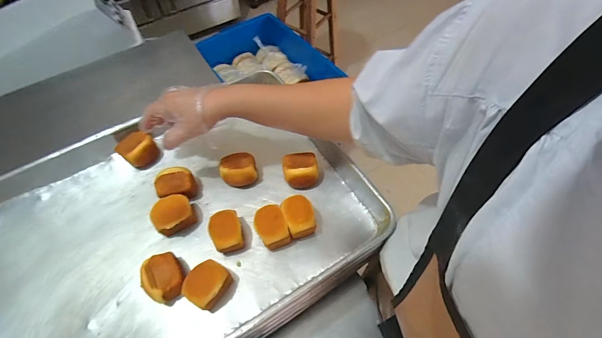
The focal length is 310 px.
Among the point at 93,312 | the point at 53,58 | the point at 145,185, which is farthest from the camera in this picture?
the point at 53,58

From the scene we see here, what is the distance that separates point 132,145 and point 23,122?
0.452 meters

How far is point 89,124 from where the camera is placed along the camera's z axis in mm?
806

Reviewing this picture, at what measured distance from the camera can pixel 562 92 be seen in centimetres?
17.3

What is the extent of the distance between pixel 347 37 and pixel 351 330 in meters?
1.859

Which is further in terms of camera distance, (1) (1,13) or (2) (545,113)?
(1) (1,13)

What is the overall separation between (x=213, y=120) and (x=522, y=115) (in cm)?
35.8

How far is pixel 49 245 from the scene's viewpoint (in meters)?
0.496

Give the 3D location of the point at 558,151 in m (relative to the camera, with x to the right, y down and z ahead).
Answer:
(0.141, -0.010, 0.172)

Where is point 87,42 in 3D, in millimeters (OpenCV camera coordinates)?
(-715, -426, 1051)

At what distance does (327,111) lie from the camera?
16.49 inches

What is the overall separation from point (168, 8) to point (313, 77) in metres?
1.148

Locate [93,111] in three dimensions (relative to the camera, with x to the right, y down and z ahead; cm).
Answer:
(-53.8, -14.9, 81.0)

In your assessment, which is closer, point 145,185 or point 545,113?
point 545,113

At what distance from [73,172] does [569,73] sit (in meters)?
0.678

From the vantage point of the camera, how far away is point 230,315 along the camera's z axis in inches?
16.82

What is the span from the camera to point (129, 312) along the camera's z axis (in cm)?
43.8

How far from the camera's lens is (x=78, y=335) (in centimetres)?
41.7

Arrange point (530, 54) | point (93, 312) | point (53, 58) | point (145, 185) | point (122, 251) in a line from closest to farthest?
point (530, 54) → point (93, 312) → point (122, 251) → point (145, 185) → point (53, 58)

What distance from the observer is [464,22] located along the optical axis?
25.3 centimetres

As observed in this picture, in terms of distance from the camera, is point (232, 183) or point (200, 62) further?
point (200, 62)

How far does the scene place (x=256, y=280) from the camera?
1.479 feet

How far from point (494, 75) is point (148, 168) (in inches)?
21.24
